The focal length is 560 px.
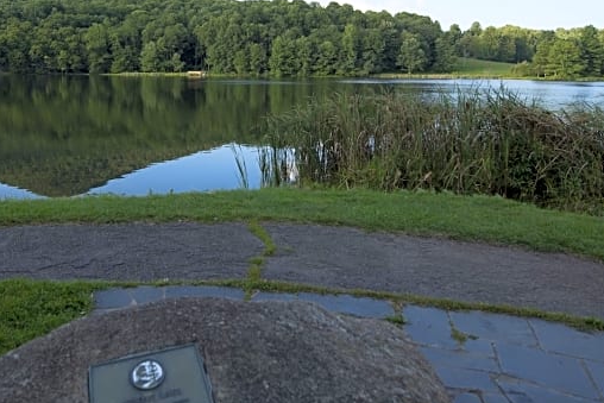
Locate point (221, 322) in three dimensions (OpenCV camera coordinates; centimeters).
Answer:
(-34, 50, 235)

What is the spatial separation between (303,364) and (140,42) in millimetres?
76019

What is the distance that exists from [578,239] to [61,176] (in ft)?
37.6

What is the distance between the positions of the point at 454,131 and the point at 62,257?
6.35 metres

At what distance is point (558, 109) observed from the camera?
10.1 metres

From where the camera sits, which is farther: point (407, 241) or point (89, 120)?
point (89, 120)

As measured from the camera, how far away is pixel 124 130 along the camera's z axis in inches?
826

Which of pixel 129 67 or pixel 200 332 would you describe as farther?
pixel 129 67

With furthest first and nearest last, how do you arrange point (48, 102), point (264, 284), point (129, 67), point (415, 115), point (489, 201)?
point (129, 67) > point (48, 102) > point (415, 115) > point (489, 201) > point (264, 284)

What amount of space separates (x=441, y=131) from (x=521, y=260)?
416 centimetres

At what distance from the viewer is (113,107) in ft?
94.1

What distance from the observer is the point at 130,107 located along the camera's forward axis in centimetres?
2866

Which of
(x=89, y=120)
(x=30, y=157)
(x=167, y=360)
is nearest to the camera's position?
(x=167, y=360)

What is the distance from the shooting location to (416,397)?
2.31 metres

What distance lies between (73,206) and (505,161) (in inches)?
245

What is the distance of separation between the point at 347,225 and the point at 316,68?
62397mm

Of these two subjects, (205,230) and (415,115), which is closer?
(205,230)

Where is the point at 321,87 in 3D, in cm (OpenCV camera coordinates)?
(132, -820, 3955)

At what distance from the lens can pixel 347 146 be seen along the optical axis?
9.72 metres

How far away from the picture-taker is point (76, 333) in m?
2.28

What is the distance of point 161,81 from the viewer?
54368 millimetres

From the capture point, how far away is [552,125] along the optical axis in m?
8.82

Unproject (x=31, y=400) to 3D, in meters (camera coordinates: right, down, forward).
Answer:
(-0.96, 0.70, 1.95)
